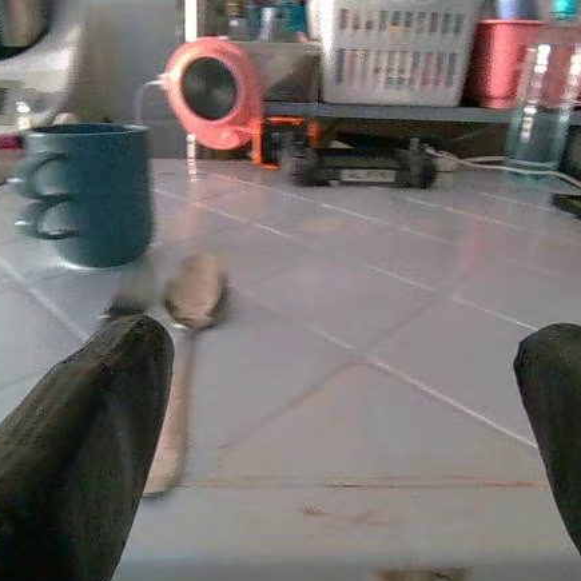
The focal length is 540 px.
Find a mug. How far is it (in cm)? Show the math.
Location: (88, 190)
Edge pixels: (22, 195), (151, 195)
Apparent size = 151 - 22 = 129 px
Actual size ≈ 8.3 cm
Depth = focal length * actual size / apparent size = 540 * 8.3 / 129 = 34.7 cm
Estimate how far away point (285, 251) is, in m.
0.450
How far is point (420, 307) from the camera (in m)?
0.360
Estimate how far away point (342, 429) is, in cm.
23.6
